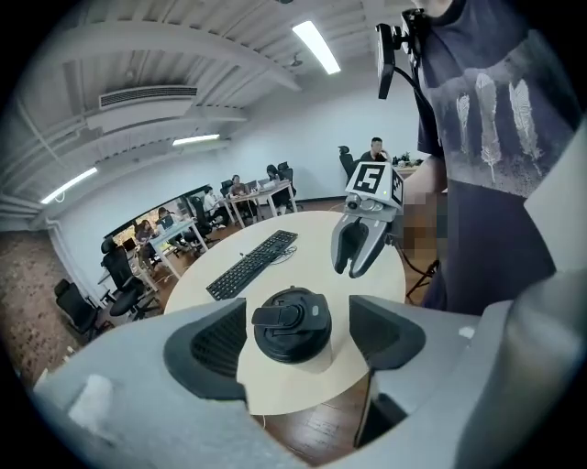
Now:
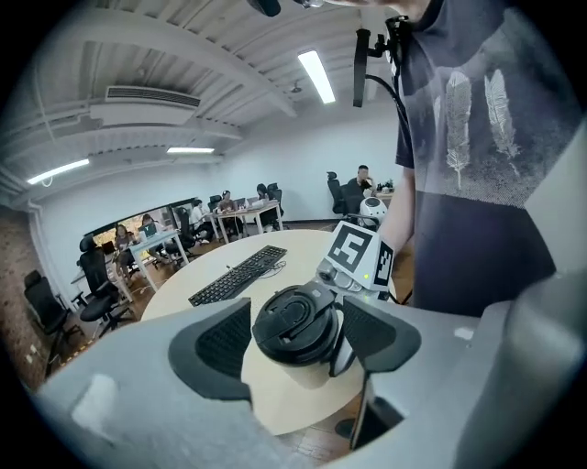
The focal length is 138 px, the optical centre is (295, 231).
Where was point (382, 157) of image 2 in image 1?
[396, 128]
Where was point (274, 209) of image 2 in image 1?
[286, 189]
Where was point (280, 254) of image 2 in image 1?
[291, 238]
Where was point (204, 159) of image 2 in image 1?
[210, 146]
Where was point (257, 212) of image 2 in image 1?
[269, 194]
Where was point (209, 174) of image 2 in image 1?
[218, 160]
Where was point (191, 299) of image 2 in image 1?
[208, 288]
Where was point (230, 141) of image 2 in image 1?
[235, 124]
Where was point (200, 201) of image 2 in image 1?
[211, 188]
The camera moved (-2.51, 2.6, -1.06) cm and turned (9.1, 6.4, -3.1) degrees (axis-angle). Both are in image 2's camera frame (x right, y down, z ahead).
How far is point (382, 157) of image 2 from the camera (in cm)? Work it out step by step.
In image 1: (396, 128)
Lens distortion: too large to triangulate
Depth: about 231.5 cm
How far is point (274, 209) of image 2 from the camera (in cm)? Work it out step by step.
In image 1: (286, 189)
Lens distortion: small
With the camera's turn undone = (286, 189) rotated by (-9.1, -6.4, 3.1) degrees = (273, 211)
Disparity in y = 211 - 209 = 2 px, too small to triangulate
Depth: about 298.9 cm
